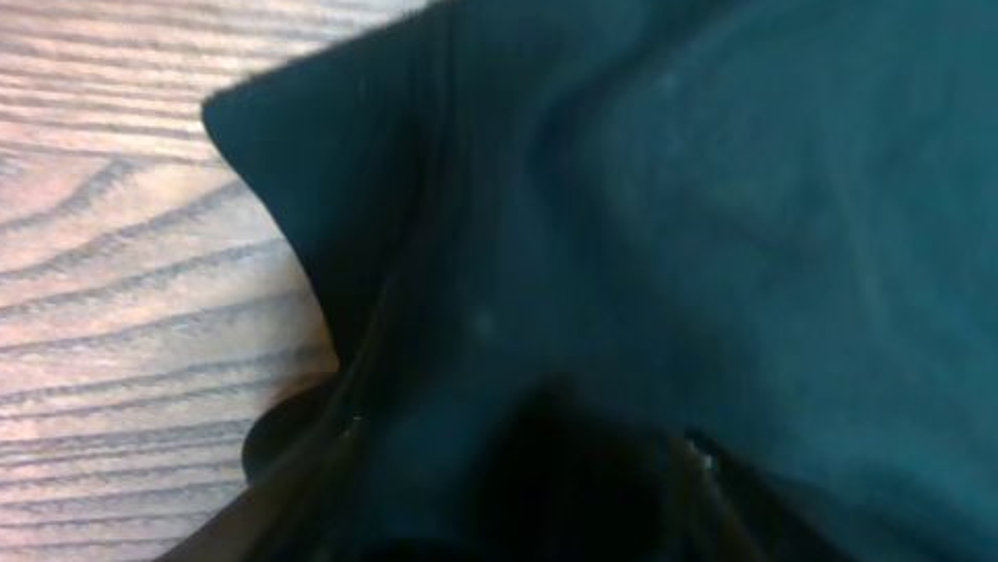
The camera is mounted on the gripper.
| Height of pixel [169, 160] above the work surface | 0.0 centimetres |
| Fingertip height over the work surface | 8.1 centimetres |
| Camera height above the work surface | 17.5 centimetres |
